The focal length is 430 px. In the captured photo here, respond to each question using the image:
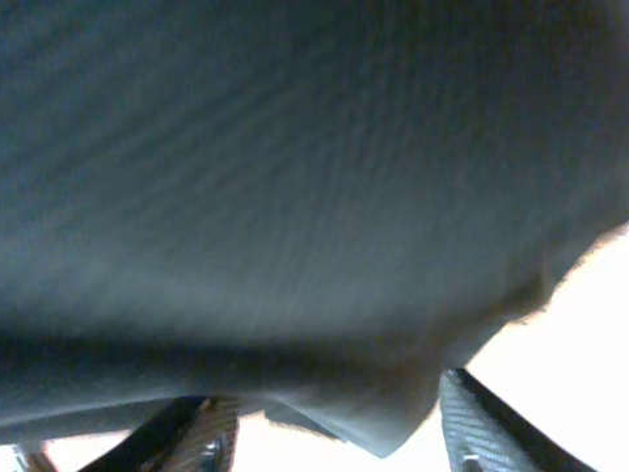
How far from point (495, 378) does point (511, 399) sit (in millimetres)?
11

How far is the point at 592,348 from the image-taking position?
0.176 meters

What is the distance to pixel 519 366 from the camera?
19.5cm

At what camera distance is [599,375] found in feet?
0.570

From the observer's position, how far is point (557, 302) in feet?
0.612

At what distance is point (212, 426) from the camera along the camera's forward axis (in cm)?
8.0

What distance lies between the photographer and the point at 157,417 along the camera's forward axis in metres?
0.069

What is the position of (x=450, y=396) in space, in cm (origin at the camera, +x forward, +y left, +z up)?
(8.7, -2.8, -3.3)

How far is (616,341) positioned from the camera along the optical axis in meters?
0.171

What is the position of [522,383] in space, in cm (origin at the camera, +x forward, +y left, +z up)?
(19.3, -9.8, -6.9)

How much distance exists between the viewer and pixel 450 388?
8.6cm

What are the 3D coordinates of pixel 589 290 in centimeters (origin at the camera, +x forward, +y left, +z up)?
(17.9, -12.1, -2.4)

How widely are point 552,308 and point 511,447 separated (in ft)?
0.504

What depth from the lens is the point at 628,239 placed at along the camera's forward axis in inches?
6.72
